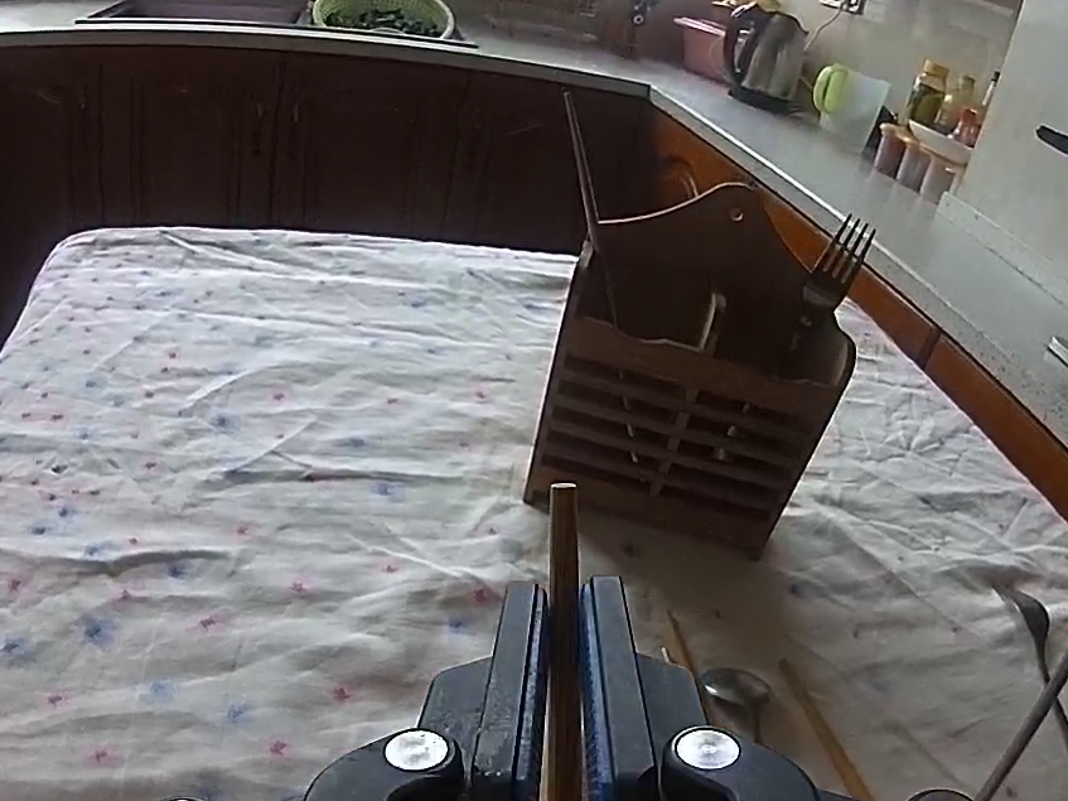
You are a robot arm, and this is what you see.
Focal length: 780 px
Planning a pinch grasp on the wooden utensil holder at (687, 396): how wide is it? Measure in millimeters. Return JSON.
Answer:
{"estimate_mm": 145}
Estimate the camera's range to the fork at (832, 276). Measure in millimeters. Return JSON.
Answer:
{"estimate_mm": 406}
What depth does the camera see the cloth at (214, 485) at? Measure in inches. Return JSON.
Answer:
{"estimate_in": 15.0}
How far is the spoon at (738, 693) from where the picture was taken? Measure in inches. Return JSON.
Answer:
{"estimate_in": 13.4}
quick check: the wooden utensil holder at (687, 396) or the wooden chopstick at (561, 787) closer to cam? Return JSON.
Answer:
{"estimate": "wooden chopstick"}
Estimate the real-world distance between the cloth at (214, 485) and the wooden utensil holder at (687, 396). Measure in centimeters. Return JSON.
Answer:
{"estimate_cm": 25.0}
